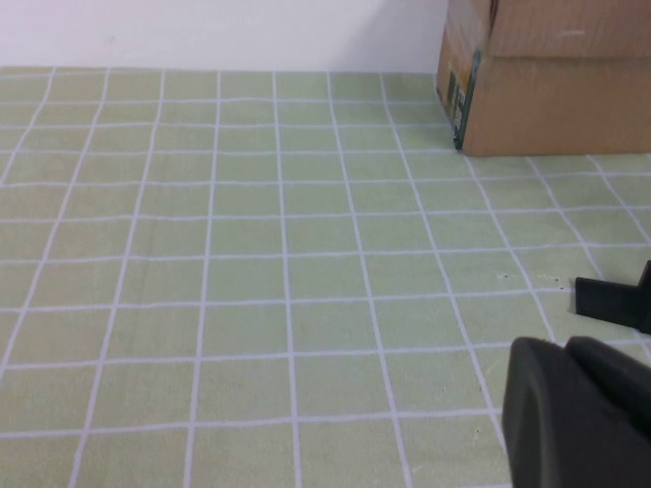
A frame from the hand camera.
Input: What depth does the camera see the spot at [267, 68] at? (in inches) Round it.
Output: About 22 inches.
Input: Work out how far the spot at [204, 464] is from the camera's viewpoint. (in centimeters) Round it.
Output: Somewhere near 28 centimeters.
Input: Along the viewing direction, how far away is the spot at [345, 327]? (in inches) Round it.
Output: It's roughly 14 inches from the lens.
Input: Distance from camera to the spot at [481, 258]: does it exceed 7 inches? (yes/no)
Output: yes
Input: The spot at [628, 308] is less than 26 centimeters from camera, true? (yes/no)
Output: no
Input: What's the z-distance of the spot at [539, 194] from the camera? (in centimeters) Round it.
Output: That's 45 centimeters.
